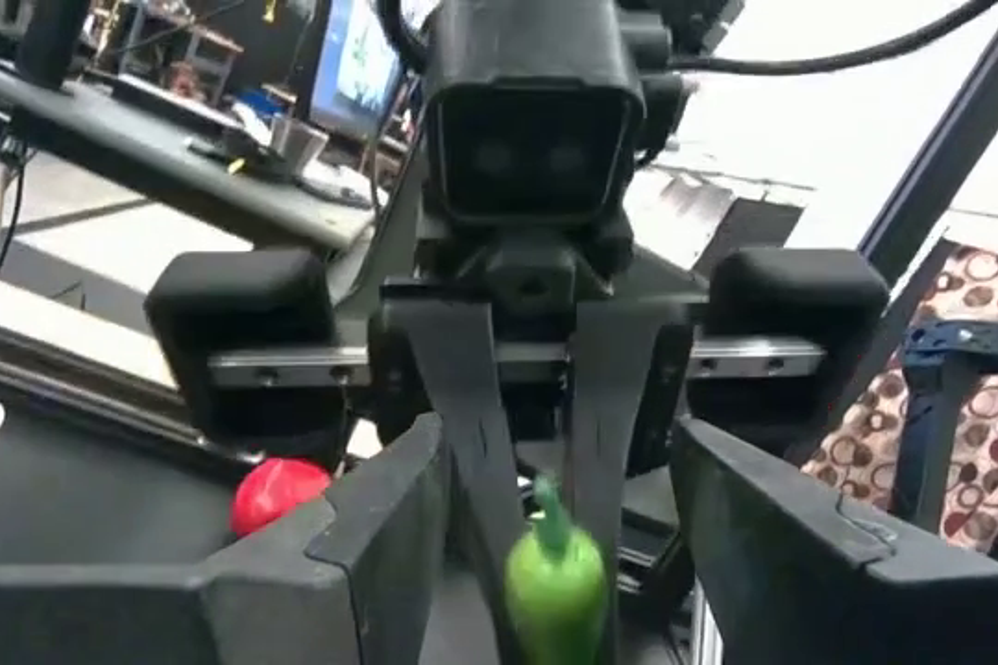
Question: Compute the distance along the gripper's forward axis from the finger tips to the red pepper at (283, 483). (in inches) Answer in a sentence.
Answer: Looking down the gripper's axis, the fingertips are behind the red pepper at (283, 483) by 9.9 inches.

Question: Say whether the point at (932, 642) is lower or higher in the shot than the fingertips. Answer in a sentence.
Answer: In the shot, the point at (932, 642) appears lower than the fingertips.

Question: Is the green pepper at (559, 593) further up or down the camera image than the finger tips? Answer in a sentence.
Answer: The green pepper at (559, 593) is further down in the camera image.

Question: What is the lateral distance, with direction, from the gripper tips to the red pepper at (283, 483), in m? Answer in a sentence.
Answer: Laterally, the red pepper at (283, 483) lies away from the gripper tips by 0.163 metres to the left.

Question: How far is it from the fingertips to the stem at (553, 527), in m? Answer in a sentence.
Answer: The stem at (553, 527) is located 0.018 metres from the end effector's fingertips.

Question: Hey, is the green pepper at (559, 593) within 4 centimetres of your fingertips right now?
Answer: Yes

